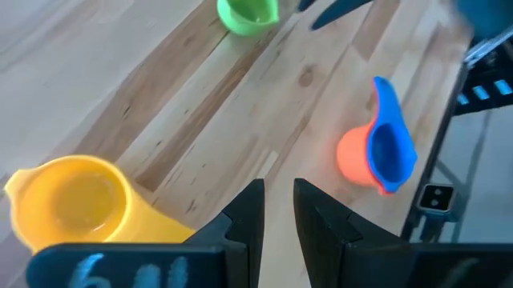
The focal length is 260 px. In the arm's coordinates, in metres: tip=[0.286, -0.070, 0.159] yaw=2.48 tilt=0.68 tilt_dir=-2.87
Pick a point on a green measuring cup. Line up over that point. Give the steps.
Green measuring cup: pixel (243, 14)
Spot straight below the gripper: (195, 192)
Error right in the picture ≈ 0.047 m
Error up in the picture ≈ 0.210 m
Picture right, in the arm's axes = (cos(yaw), sin(yaw)) = (cos(2.48), sin(2.48)) = (-0.789, 0.614)
Picture up, in the arm's axes = (-sin(yaw), cos(yaw)) = (-0.614, -0.789)
Move = error right * picture right + error up * picture up = 0.047 * (-0.789, 0.614) + 0.210 * (-0.614, -0.789) = (-0.166, -0.137) m
New position = tip + move = (0.286, -0.070) + (-0.166, -0.137) = (0.120, -0.207) m
Length of the move = sqrt((-0.166)^2 + (-0.137)^2) = 0.215 m
Lined up to begin with (within 0.02 m)? 0.215 >= 0.02, so no
